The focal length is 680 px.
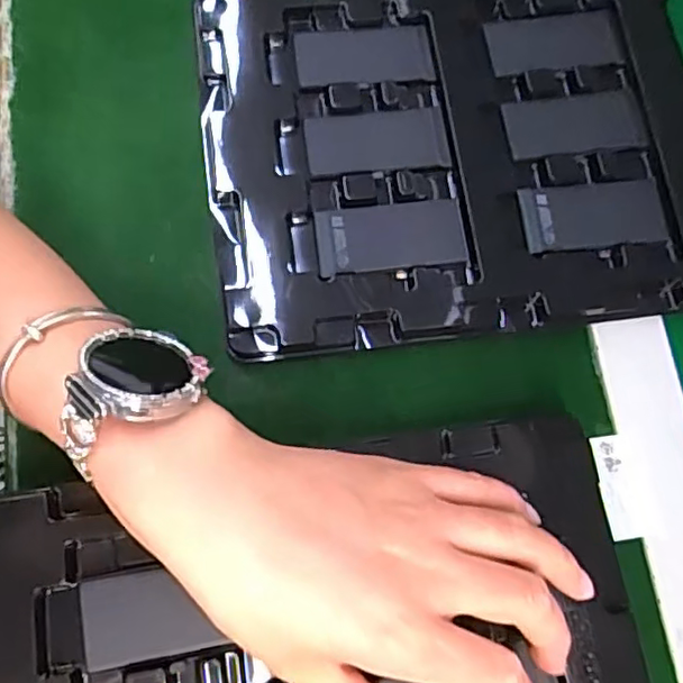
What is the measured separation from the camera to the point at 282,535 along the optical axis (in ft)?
0.764

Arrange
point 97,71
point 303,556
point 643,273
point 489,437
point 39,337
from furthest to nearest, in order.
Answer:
point 97,71 → point 643,273 → point 489,437 → point 39,337 → point 303,556

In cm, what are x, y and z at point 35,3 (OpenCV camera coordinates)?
(-18.0, -19.8, 40.0)

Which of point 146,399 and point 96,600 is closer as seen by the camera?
point 146,399

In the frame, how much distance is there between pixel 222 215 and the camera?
359 millimetres

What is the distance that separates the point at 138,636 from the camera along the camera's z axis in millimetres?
276

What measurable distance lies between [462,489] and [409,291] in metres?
0.115

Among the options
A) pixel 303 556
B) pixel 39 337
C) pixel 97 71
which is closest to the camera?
pixel 303 556

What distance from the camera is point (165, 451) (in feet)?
0.787

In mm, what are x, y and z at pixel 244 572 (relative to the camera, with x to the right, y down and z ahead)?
(-33, 79, 232)

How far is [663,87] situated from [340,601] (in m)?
0.335

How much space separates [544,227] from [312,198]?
124mm

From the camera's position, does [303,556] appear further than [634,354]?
No

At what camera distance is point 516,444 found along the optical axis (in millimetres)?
304

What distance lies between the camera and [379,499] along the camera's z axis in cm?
25.0

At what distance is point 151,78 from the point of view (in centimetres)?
39.1

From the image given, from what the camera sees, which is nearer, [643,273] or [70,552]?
[70,552]

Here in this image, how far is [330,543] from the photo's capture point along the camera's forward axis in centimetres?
23.5

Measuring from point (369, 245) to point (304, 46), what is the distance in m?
0.125

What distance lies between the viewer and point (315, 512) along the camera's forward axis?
0.240 metres

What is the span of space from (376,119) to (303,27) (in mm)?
70

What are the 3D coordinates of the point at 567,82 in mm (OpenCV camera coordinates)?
(128, -147, 386)

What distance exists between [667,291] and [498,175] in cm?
10.7
